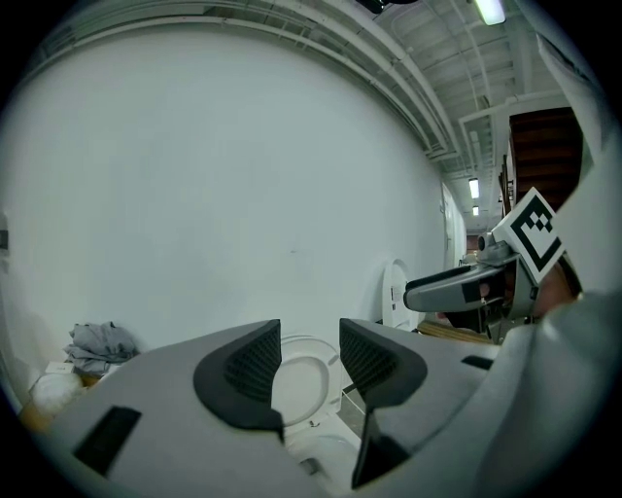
| estimated depth of the spot at pixel 434,292 | 0.11 m. |
| 3D dist the spot at pixel 176,249 to the spot at pixel 434,292 | 0.62 m. |
| camera-nearest of the spot at pixel 222,209 and the spot at pixel 342,120 | The spot at pixel 222,209. |
| more distant: the spot at pixel 411,166 or the spot at pixel 246,233 | The spot at pixel 411,166. |
| the spot at pixel 176,249 depth estimate | 0.38 m. |
